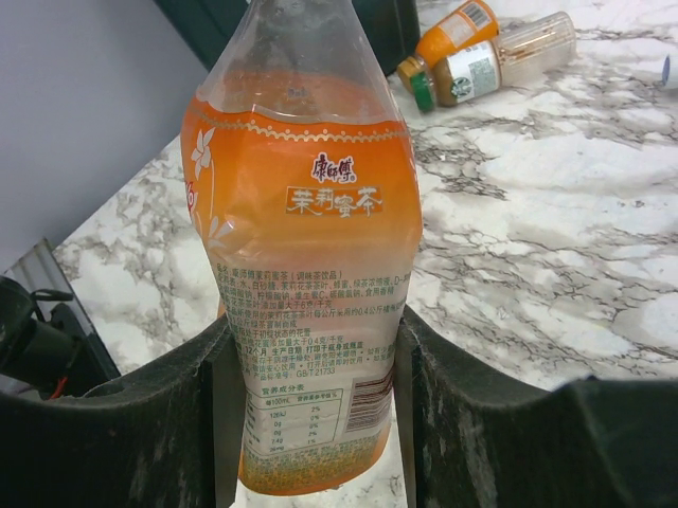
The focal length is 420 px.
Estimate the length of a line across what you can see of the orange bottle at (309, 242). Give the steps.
Physical size ≈ 5.4 cm
Edge pixels: (208, 256), (421, 227)
Size in pixels = √((421 − 208)² + (256 − 227)²) = 215 px
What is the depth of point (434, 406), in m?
0.07
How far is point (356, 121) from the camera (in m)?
0.10
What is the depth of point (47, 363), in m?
0.45
